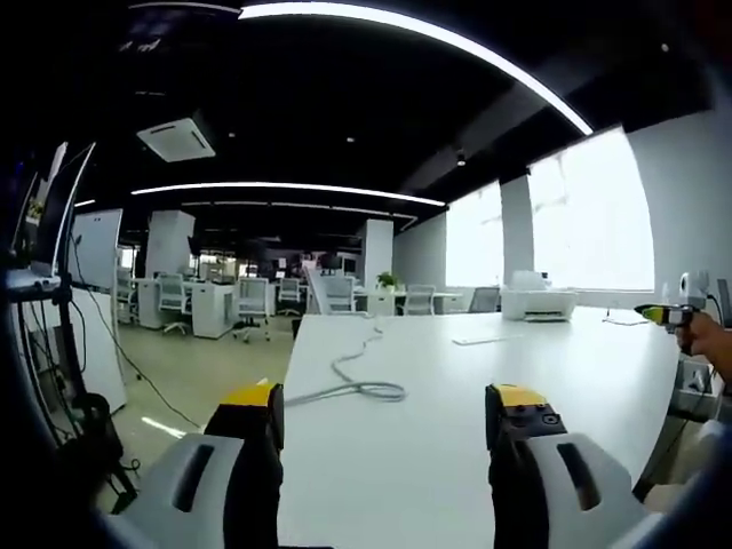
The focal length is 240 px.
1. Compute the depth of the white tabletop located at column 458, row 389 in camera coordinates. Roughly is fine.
Somewhere near 0.35 meters.
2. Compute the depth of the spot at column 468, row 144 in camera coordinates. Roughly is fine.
Somewhere near 2.75 meters.
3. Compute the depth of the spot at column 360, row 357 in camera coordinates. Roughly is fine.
Somewhere near 0.52 meters.
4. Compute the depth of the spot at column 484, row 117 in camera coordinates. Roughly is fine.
Somewhere near 2.11 meters.
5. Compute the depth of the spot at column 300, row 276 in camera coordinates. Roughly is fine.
Somewhere near 5.50 meters.
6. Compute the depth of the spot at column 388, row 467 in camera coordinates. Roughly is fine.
Somewhere near 0.17 meters.
